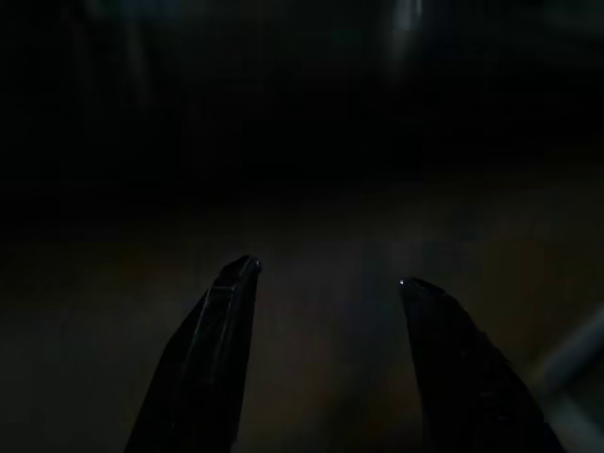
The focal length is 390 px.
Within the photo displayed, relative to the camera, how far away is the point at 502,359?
7.8 cm

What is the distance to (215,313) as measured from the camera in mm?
81

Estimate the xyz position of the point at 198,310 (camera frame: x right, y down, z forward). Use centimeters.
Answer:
(-2.2, 2.0, 8.2)

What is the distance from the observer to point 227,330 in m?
0.077

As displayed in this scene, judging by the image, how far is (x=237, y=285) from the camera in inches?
3.58

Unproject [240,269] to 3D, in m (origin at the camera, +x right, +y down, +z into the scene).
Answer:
(-0.016, 0.013, 0.099)

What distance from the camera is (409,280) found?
4.33 inches

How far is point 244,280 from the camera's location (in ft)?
0.311

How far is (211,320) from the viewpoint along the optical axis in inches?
3.14

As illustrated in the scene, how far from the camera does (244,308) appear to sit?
89 mm

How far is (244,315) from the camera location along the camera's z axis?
0.289 feet
